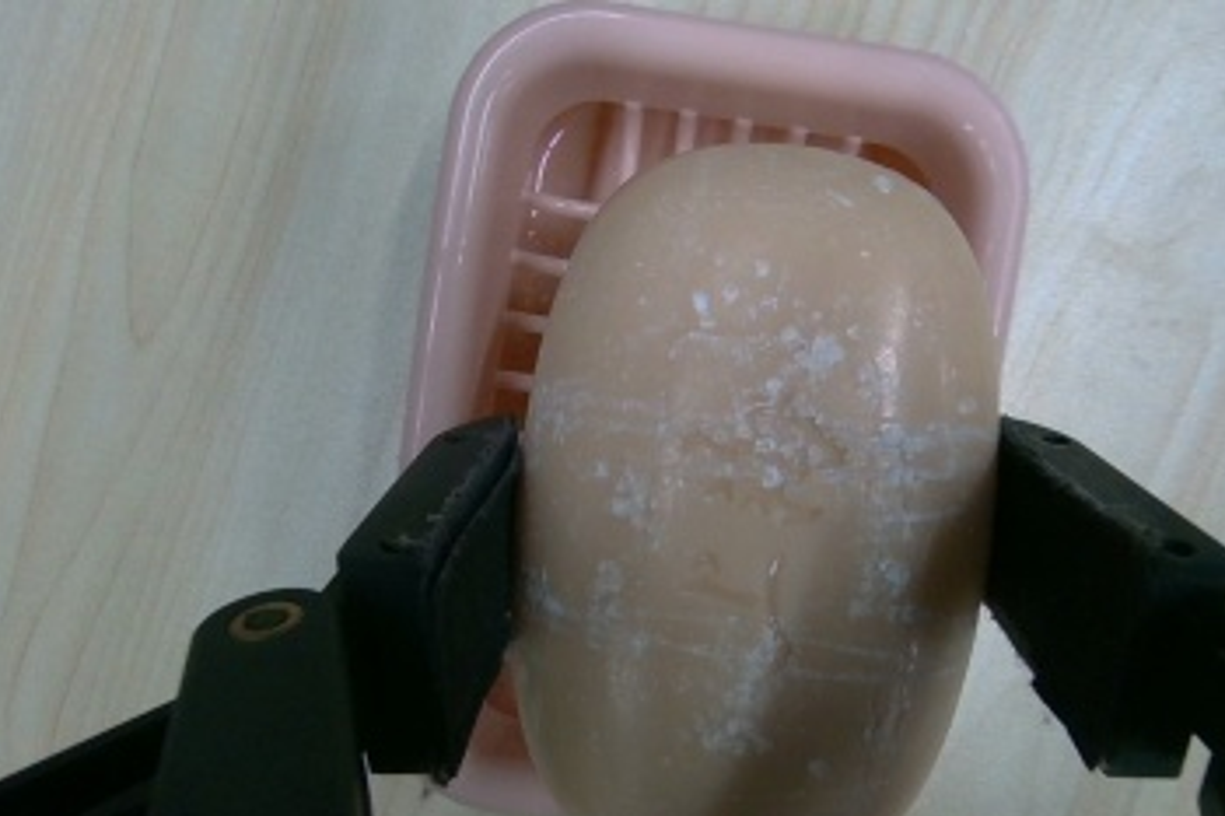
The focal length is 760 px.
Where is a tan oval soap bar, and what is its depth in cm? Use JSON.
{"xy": [764, 429], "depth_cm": 7.6}
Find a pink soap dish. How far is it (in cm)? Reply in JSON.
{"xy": [603, 89], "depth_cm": 11.4}
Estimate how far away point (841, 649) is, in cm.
7.7
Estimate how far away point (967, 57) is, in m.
0.14
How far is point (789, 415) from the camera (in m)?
0.08
